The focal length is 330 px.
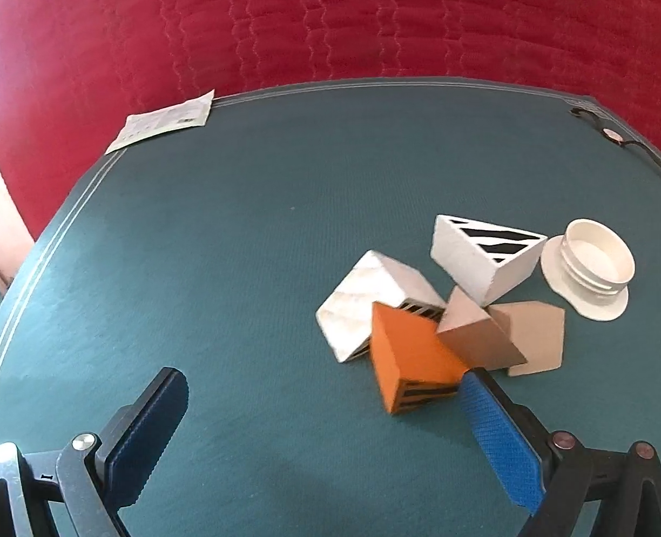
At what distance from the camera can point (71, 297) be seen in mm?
178

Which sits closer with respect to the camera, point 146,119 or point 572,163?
point 572,163

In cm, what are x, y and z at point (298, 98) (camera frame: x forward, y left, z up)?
(36.9, 3.8, 20.8)

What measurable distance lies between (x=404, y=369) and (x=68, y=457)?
97mm

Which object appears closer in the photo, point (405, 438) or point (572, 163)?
point (405, 438)

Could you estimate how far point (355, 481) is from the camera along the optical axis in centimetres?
10.5

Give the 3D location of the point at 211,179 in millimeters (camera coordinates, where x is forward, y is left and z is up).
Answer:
(253, 96, 72)

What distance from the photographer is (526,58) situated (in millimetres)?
381

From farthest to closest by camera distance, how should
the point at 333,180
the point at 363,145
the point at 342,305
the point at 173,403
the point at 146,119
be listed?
the point at 146,119 > the point at 363,145 > the point at 333,180 > the point at 342,305 > the point at 173,403

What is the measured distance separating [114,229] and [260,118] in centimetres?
19.8

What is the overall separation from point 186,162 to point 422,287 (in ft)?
0.82

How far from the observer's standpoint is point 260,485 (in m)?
0.10

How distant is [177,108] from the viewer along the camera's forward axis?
0.38 metres

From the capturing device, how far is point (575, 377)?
0.389 ft

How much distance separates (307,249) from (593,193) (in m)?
0.24

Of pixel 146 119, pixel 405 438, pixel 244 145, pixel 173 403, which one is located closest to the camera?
pixel 173 403

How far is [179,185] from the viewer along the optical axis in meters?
0.26

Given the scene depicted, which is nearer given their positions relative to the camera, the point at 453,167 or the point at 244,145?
the point at 453,167

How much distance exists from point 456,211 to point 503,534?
0.18m

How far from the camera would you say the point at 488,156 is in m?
0.25

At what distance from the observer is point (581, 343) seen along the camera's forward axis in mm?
129

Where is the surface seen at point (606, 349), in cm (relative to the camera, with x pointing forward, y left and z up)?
(12.4, -14.2, -4.1)

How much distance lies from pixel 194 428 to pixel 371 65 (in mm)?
473
